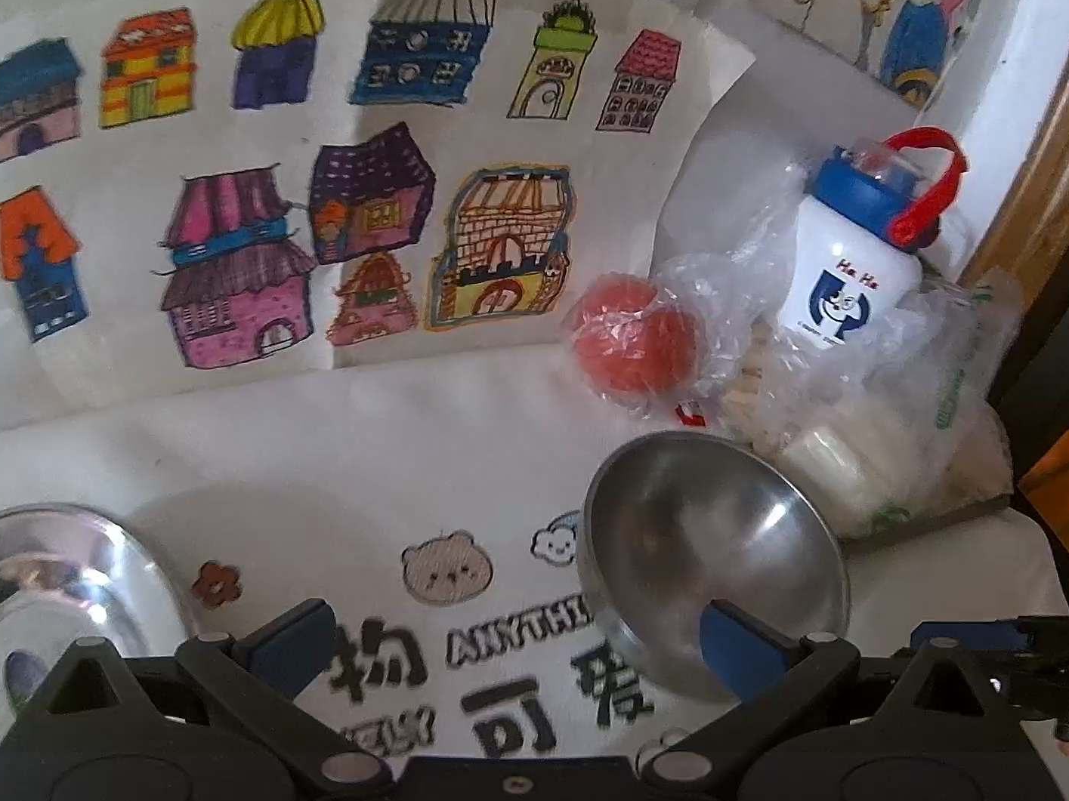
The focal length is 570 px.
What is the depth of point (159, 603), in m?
0.167
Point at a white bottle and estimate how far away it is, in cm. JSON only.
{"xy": [870, 209], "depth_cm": 27.1}
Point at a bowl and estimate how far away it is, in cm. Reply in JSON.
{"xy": [690, 519], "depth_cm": 23.8}
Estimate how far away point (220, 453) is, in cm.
24.7
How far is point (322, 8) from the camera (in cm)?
15.4
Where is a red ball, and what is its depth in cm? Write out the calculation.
Position in the image: (634, 342)
Edge pixels: (574, 334), (697, 334)
Size in pixels = 697 - 574 = 123 px
Physical size ≈ 6.7 cm
Depth = focal length * physical size / size in pixels = 570 * 6.7 / 123 = 31.0 cm
